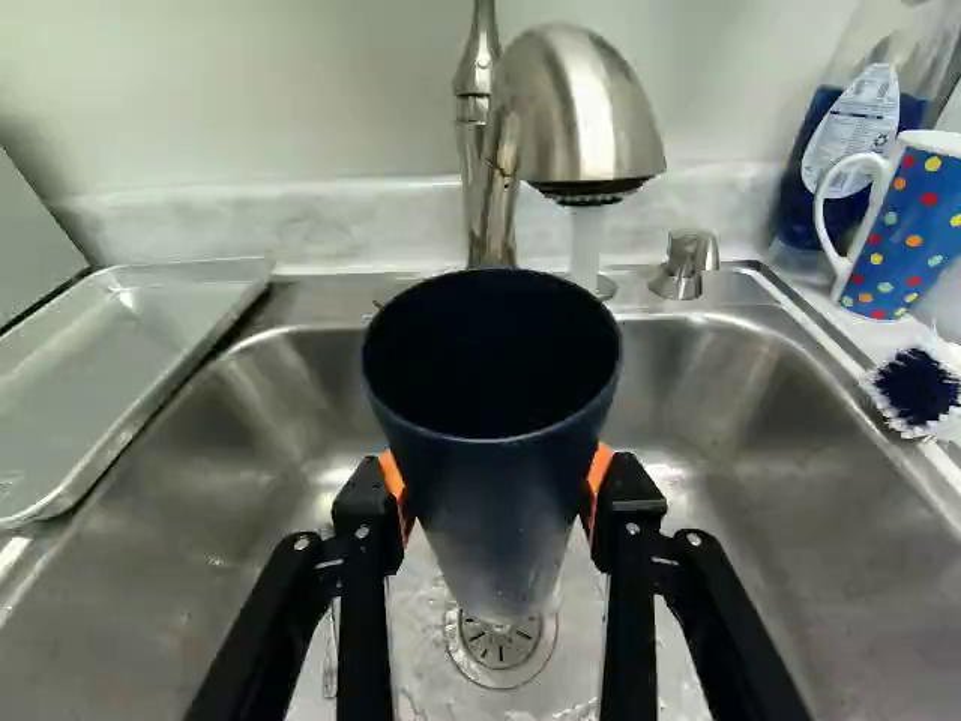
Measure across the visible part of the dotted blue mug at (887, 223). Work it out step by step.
Real size ≈ 13.9 cm
Edge pixels: (887, 158), (887, 319)
Apparent size = 319 - 158 = 161 px
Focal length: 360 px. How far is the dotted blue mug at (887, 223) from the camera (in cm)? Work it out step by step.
Distance = focal length · real size / apparent size = 360 · 13.9 / 161 = 31.1 cm
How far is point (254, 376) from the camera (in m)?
0.354
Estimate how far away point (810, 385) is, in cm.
28.9
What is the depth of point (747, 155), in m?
0.391
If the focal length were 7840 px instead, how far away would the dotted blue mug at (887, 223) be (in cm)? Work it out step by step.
Distance = focal length · real size / apparent size = 7840 · 13.9 / 161 = 676.9 cm
